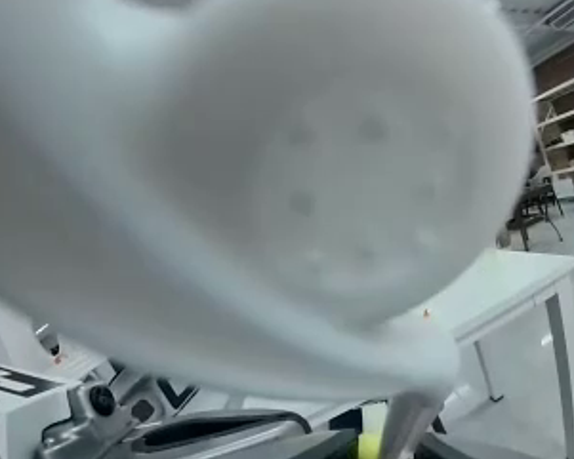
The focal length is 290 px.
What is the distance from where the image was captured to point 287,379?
0.064 m

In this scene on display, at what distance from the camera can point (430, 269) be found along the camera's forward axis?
6.1 cm

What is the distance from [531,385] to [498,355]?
33.3cm

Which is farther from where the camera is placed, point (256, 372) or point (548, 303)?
point (548, 303)

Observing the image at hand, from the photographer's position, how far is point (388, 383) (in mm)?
57

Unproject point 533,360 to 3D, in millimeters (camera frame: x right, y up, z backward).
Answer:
(1199, -628, -969)

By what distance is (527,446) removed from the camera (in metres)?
0.589

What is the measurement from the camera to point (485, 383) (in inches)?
40.19

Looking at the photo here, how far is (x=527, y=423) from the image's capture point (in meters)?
0.675

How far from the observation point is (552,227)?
8.476 feet

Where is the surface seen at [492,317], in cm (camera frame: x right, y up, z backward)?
(38.4, -15.7, -43.0)

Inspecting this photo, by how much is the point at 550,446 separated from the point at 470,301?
0.789m

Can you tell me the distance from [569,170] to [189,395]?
5300mm

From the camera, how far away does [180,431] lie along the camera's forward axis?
159mm

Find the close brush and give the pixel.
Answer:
[298, 143]

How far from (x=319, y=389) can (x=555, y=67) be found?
565.0 centimetres
